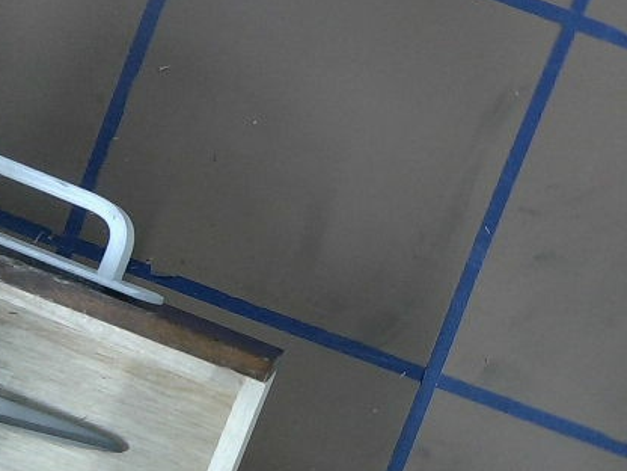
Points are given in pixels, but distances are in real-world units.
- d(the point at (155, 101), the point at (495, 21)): 0.216 metres
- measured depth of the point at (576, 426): 0.434 metres
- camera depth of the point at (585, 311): 0.435 metres
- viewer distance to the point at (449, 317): 0.439 metres
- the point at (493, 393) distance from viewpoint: 0.437 metres
